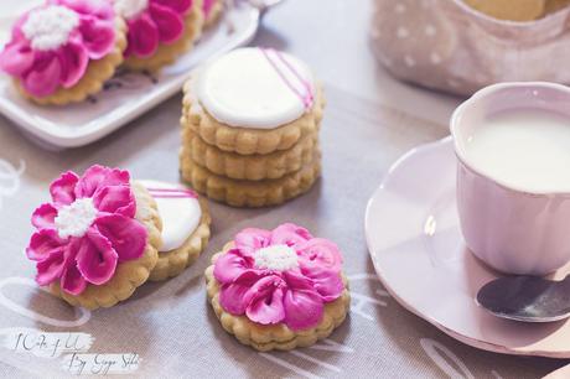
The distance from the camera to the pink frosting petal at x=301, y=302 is 0.549 metres.
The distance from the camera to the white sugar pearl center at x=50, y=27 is 0.646 metres.
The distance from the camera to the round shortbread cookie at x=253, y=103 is 0.608 metres.
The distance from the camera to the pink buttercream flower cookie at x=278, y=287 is 0.553 metres.
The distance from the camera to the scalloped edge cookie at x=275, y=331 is 0.548 metres.
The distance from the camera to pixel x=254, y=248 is 0.572 metres.
